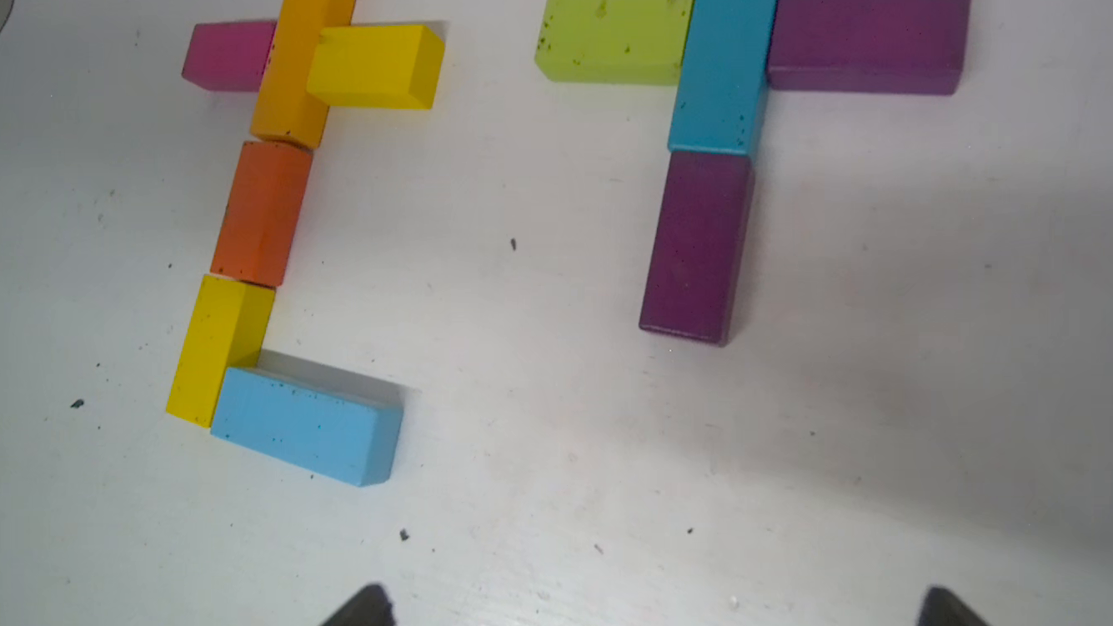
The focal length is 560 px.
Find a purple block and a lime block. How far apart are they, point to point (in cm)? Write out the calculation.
Purple block: pixel (869, 37), depth ≈ 17.9 cm
Lime block: pixel (615, 34), depth ≈ 20.8 cm
Offset across the image ≈ 8.3 cm
Depth offset = 20.8 - 17.9 = 2.9 cm
Straight-line distance = √(offset across the image² + depth offset²) = √(8.3² + 2.9²) = 8.8 cm
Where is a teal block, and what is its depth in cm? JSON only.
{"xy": [732, 27], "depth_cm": 19.6}
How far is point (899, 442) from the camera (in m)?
0.170
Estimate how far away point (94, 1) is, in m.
0.347
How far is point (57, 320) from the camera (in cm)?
30.6
